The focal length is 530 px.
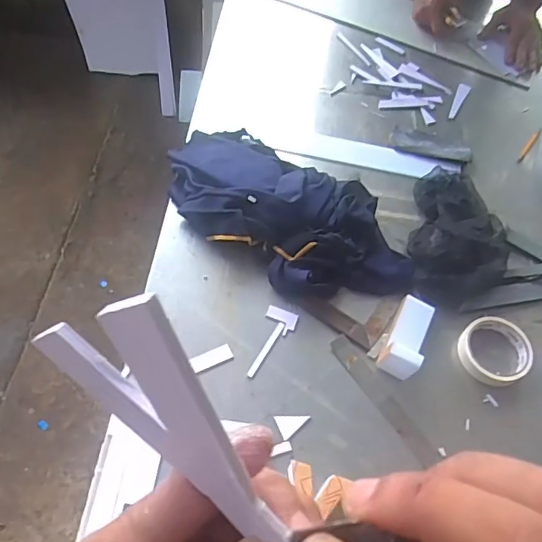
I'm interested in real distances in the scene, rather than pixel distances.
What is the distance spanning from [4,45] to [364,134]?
1.758 m

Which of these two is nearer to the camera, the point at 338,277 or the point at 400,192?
the point at 338,277

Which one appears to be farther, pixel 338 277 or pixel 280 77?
pixel 280 77

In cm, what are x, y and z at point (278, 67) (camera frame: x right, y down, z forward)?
(1.4, -38.8, 100.7)

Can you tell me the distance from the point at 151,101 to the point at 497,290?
1657mm

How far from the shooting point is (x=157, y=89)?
6.750 ft

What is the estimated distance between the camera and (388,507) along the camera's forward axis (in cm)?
14.1

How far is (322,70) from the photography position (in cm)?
101.7

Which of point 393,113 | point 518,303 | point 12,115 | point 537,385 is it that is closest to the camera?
point 537,385

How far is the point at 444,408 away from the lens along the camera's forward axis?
27.06 inches

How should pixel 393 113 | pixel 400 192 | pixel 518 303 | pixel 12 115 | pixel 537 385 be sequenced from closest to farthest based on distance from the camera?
1. pixel 537 385
2. pixel 518 303
3. pixel 400 192
4. pixel 393 113
5. pixel 12 115

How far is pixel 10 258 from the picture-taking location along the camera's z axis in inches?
64.50

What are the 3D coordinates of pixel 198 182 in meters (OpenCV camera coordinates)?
(-0.110, -0.136, 0.804)

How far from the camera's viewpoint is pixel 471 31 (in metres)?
1.098

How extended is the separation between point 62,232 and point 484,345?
4.572ft

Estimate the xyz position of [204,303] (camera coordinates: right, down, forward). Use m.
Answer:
(-0.094, 0.046, 0.737)

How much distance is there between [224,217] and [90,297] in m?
0.957

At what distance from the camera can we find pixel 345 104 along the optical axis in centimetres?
97.6

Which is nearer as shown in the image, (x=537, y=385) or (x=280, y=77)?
(x=537, y=385)

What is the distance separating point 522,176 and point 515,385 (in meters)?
0.395

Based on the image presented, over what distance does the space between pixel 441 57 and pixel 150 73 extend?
1.431 m

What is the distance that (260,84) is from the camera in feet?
3.188

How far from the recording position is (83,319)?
1553 millimetres
